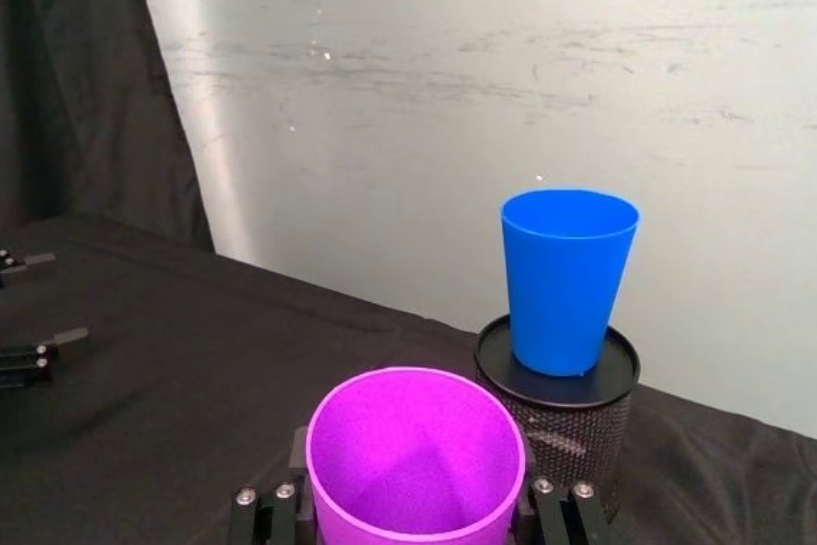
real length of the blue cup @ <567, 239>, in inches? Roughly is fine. around 4 in
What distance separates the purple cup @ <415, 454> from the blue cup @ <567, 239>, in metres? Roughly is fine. Roughly 0.12 m.
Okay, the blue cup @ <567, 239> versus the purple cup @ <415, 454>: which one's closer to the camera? The purple cup, it seems.
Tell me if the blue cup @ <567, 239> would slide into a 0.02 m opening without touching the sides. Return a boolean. false
